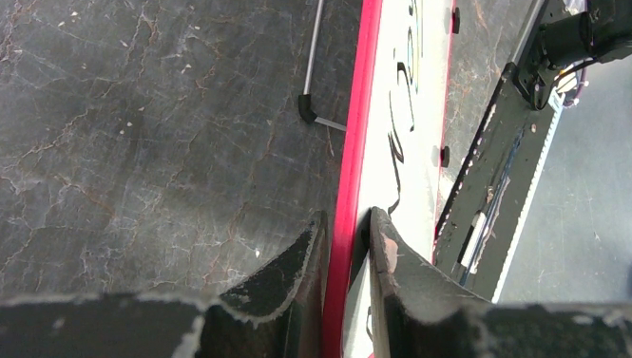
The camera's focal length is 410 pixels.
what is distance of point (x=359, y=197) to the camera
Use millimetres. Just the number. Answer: 124
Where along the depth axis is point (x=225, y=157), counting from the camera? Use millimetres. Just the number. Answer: 323
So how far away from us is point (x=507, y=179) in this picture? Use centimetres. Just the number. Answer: 50.1
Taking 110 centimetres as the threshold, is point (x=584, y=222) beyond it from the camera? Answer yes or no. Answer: No.
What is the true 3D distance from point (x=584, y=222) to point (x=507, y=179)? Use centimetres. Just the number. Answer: 20.5
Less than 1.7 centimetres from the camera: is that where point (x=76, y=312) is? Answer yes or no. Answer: No.
